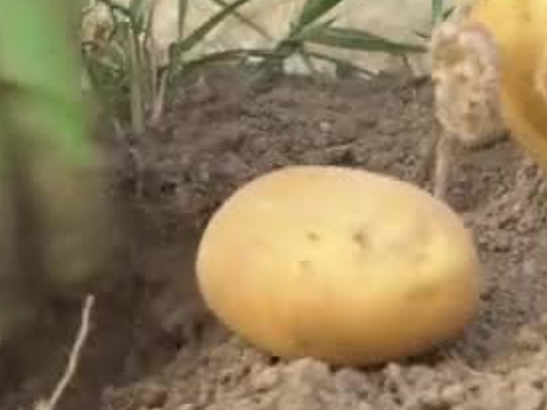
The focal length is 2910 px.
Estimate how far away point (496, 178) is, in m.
0.893
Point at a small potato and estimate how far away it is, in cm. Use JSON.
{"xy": [339, 267], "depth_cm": 73.4}
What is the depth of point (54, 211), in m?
0.761
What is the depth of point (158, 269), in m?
0.855
